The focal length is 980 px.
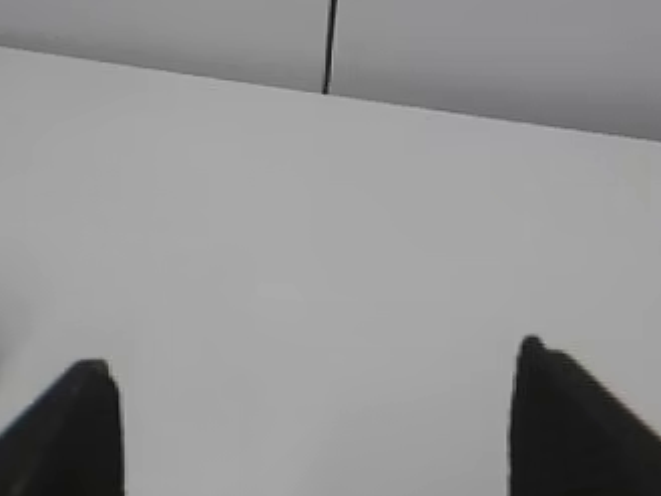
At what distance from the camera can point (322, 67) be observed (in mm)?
623

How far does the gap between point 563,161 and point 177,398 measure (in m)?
0.288

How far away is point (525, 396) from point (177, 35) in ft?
1.792

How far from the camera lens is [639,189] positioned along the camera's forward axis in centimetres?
56.2

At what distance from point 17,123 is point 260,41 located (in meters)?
0.158

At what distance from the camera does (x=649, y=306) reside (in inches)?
18.80

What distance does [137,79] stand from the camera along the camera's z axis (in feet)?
2.000

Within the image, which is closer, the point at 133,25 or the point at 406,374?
the point at 406,374

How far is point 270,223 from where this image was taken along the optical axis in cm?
50.3

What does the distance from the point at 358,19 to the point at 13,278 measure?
270 mm

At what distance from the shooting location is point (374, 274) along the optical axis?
18.83 inches

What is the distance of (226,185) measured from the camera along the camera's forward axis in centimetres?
52.7

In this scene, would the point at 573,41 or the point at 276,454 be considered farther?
the point at 573,41

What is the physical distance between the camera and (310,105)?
0.605 meters

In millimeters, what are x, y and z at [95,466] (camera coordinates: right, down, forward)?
(-25, 23, 104)

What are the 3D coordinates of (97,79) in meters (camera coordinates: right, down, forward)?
(-0.144, -0.104, 0.605)

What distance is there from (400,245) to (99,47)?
267 mm

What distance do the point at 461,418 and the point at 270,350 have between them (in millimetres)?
87

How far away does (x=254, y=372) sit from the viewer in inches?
16.46

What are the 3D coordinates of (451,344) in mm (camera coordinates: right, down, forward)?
(54, 43, 443)
